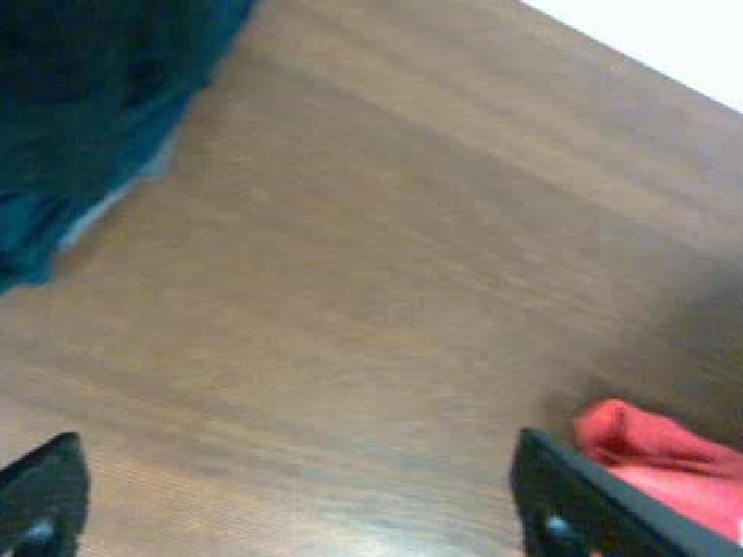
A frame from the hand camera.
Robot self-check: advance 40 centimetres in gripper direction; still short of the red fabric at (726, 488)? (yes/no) no
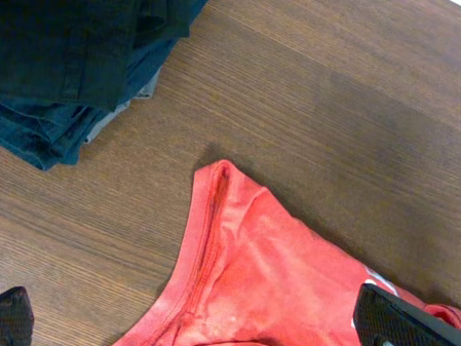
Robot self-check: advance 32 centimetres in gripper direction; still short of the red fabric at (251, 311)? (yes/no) no
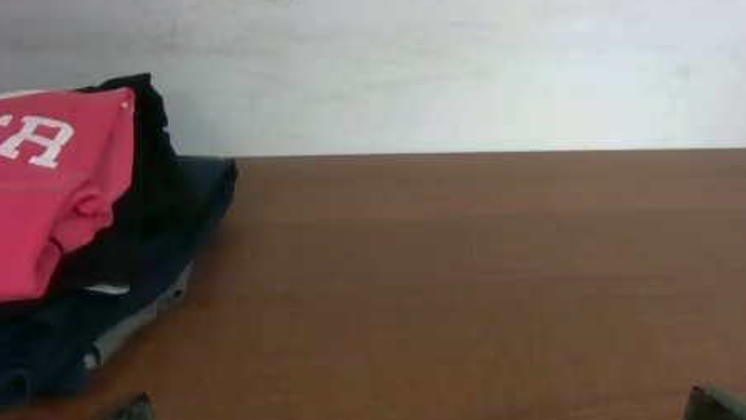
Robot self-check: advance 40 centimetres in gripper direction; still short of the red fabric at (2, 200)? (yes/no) no
